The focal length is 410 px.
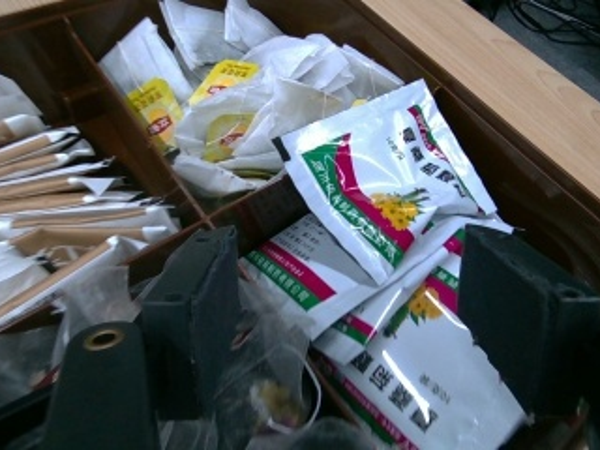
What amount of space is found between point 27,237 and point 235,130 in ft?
0.284

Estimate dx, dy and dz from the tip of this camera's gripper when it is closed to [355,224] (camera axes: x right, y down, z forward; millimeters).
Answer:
(8, -7, 42)

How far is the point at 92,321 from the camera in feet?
0.407

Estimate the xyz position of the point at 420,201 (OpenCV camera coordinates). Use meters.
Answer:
(0.047, -0.009, 0.158)

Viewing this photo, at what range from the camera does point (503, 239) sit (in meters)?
0.089

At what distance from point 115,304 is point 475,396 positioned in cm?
11.8

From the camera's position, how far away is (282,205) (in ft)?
0.569

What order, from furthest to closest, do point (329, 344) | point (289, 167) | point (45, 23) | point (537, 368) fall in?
point (45, 23), point (289, 167), point (329, 344), point (537, 368)

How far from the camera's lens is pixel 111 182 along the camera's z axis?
0.559 feet

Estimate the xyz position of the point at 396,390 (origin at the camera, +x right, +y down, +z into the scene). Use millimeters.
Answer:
(33, 56, 137)

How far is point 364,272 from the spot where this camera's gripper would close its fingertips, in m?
0.041

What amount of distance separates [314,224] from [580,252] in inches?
4.50

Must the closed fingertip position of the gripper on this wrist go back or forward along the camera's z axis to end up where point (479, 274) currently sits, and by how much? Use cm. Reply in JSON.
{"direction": "back", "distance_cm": 2.3}

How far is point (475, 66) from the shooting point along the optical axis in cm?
29.1

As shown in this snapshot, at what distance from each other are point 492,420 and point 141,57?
21.0cm

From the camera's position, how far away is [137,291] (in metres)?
0.135

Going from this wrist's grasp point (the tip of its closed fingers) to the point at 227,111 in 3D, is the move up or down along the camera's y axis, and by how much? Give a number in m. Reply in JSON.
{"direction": "up", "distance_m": 0.055}

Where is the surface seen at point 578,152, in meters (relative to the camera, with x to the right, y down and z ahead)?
(0.181, -0.047, 0.257)

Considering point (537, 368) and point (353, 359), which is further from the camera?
point (353, 359)

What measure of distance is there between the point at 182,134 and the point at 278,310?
0.288 ft

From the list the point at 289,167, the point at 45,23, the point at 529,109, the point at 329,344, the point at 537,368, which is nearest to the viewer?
the point at 537,368

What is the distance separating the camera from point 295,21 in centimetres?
23.5

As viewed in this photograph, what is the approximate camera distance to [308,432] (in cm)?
11.4

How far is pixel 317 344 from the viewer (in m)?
0.138

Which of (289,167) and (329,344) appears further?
(289,167)

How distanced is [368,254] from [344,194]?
0.089ft

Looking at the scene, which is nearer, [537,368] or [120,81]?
[537,368]
